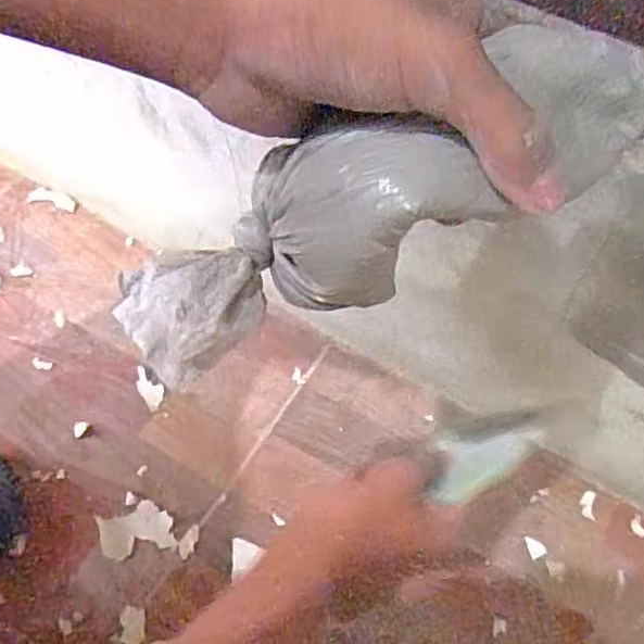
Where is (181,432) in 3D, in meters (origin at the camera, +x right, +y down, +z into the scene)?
(-0.119, 0.094, 0.564)

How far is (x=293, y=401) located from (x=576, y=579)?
271 millimetres

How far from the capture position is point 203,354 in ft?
0.728

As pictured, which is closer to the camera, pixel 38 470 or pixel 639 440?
pixel 639 440

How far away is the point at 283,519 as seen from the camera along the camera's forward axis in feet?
1.729

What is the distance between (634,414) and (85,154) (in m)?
0.570

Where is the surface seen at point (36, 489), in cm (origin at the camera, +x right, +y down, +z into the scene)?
(-22.4, 13.1, 52.7)

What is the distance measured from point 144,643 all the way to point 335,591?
0.457ft

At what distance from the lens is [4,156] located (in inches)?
27.52

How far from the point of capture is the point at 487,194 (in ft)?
0.636

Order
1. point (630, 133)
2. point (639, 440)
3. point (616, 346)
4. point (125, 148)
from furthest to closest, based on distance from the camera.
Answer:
point (125, 148)
point (639, 440)
point (616, 346)
point (630, 133)

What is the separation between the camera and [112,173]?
690 mm

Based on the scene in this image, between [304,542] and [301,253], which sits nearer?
[301,253]

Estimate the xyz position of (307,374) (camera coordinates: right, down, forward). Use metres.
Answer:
(-0.012, 0.047, 0.596)

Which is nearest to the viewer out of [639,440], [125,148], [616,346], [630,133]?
[630,133]

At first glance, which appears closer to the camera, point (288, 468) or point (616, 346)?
point (616, 346)

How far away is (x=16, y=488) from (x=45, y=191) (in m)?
0.329

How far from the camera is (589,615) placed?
0.488 metres

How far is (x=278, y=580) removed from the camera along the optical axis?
1.648 feet

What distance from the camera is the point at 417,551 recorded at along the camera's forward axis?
1.671ft

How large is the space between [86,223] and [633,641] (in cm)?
62.1

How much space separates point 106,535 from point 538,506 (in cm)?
34.5

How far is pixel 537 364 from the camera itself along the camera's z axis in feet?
1.533
